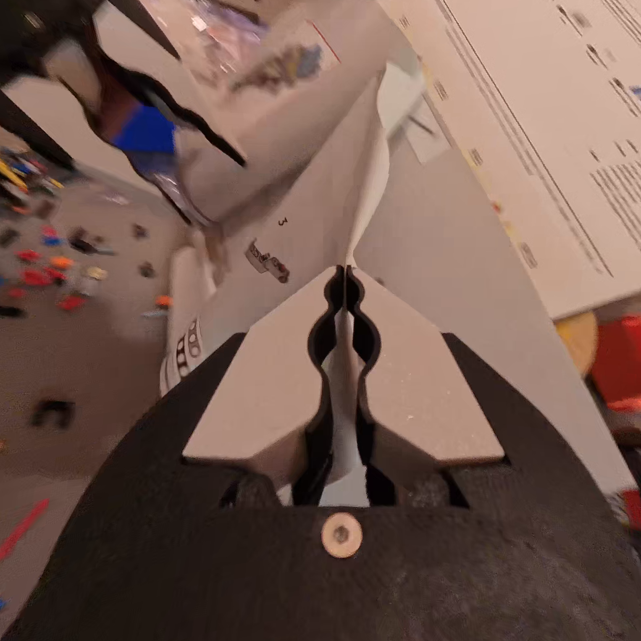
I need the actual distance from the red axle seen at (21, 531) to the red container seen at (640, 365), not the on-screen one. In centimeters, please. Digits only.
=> 211.0
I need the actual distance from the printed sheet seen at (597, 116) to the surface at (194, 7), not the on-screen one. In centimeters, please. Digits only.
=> 55.4
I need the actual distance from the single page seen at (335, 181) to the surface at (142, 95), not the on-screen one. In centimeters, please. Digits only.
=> 15.7
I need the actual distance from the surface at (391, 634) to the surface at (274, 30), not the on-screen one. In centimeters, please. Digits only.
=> 40.5
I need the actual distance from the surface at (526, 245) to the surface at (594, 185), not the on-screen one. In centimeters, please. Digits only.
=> 5.9
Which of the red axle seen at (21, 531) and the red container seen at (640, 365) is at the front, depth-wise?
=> red axle
